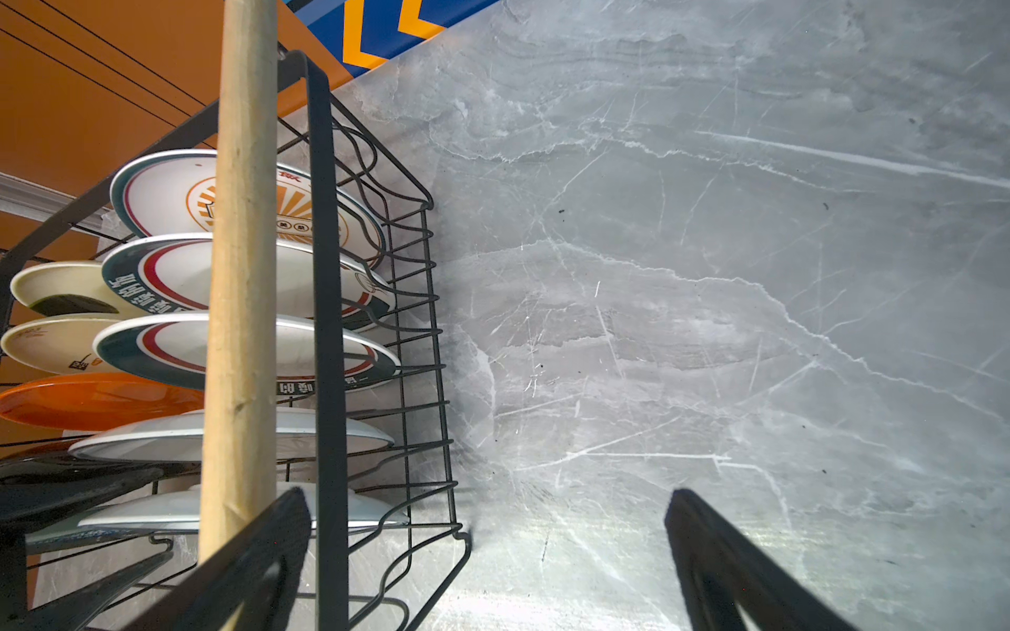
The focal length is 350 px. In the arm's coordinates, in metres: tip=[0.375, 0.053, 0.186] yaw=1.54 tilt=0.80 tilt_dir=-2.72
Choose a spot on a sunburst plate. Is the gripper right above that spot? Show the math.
Sunburst plate: pixel (158, 191)
Spot straight below the gripper: (589, 437)
Error right in the picture: about -0.246 m
Error up in the picture: about 0.152 m
Picture right, in the arm's axes = (cos(yaw), sin(yaw)) = (cos(1.54), sin(1.54)) = (0.031, 1.000)
Picture up, in the arm's axes = (-sin(yaw), cos(yaw)) = (-1.000, 0.031)
Move = error right * picture right + error up * picture up = -0.246 * (0.031, 1.000) + 0.152 * (-1.000, 0.031) = (-0.160, -0.241) m
New position = tip + move = (0.375, 0.053) + (-0.160, -0.241) = (0.215, -0.188) m
Length of the move = sqrt((-0.160)^2 + (-0.241)^2) = 0.289 m
Lined up (within 0.02 m)? 0.289 >= 0.02, so no
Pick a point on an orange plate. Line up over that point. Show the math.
Orange plate: pixel (92, 398)
Spot straight below the gripper: (589, 437)
Error right in the picture: about -0.427 m
Error up in the picture: about 0.025 m
Picture right, in the arm's axes = (cos(yaw), sin(yaw)) = (cos(1.54), sin(1.54)) = (0.031, 1.000)
Picture up, in the arm's axes = (-sin(yaw), cos(yaw)) = (-1.000, 0.031)
Move = error right * picture right + error up * picture up = -0.427 * (0.031, 1.000) + 0.025 * (-1.000, 0.031) = (-0.038, -0.426) m
New position = tip + move = (0.375, 0.053) + (-0.038, -0.426) = (0.337, -0.373) m
Length of the move = sqrt((-0.038)^2 + (-0.426)^2) = 0.428 m
Lined up before the move (within 0.02 m)? 0.428 >= 0.02, so no
